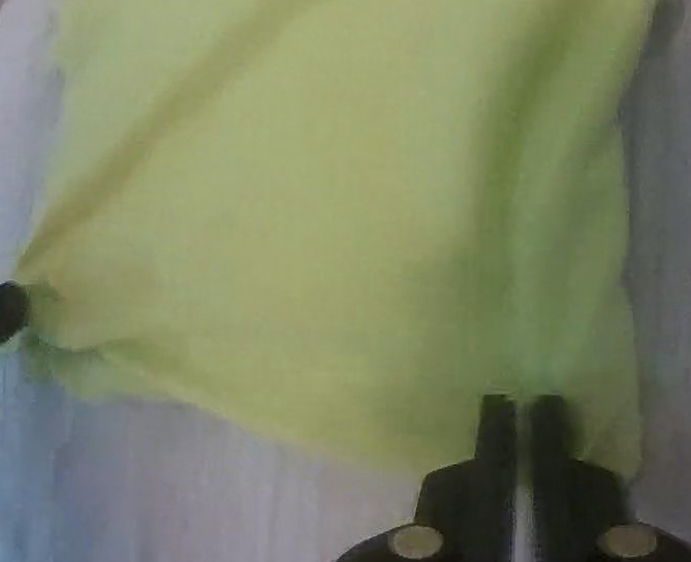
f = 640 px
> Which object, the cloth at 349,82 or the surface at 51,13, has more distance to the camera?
surface at 51,13
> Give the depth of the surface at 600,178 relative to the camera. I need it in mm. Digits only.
158
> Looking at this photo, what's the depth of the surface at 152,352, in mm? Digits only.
257
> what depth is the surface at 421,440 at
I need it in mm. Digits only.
180
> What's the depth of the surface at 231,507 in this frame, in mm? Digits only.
228
